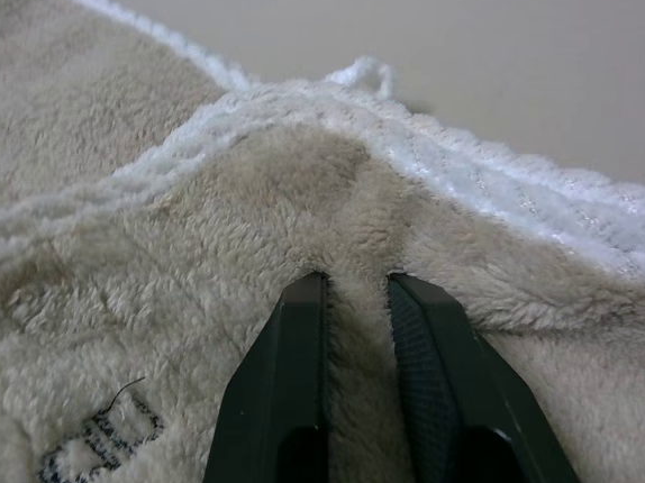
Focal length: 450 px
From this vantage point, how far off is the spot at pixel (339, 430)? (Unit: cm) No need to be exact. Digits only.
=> 8
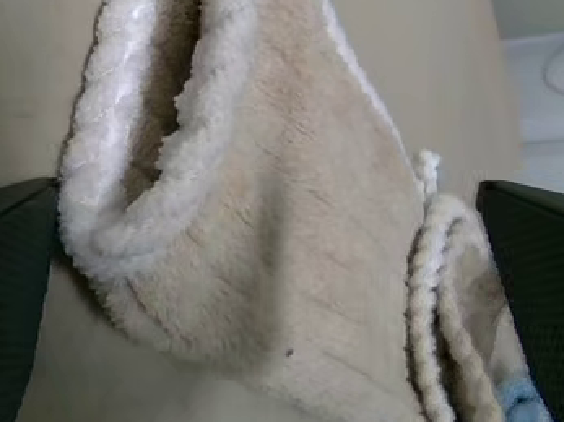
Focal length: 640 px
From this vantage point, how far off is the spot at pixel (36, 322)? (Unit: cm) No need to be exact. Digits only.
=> 8
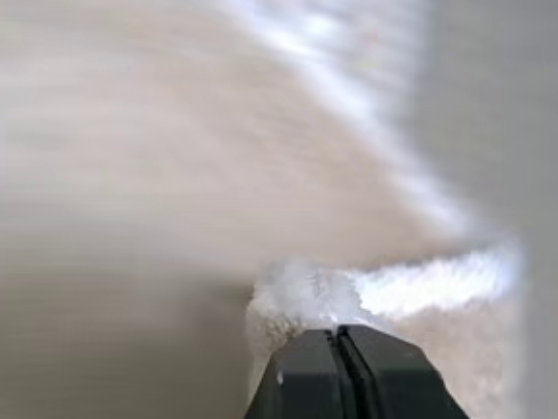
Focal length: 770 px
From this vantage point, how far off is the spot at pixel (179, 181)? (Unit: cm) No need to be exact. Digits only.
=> 18
